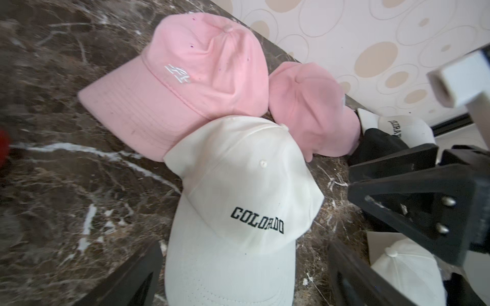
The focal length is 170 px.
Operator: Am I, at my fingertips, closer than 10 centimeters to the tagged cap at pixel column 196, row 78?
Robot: No
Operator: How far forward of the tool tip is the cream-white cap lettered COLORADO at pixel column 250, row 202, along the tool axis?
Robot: 7.7 centimeters
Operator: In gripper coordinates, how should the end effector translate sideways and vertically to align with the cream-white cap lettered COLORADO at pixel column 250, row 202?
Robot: Right by 0.8 centimeters, then down by 3.8 centimeters
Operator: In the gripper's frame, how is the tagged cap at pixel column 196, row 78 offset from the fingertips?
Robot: Left by 6.2 centimeters, then up by 6.7 centimeters, then forward by 18.6 centimeters
